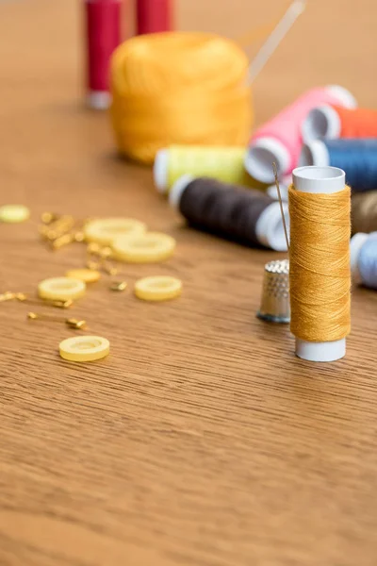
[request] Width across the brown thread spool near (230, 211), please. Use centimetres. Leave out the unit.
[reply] 2.1
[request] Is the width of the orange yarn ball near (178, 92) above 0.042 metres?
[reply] yes
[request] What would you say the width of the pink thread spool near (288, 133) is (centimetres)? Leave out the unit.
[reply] 1.7
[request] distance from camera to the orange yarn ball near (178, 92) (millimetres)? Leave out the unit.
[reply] 651
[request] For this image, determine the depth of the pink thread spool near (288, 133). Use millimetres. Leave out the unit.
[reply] 606
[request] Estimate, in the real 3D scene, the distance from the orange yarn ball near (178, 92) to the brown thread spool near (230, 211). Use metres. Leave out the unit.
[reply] 0.109
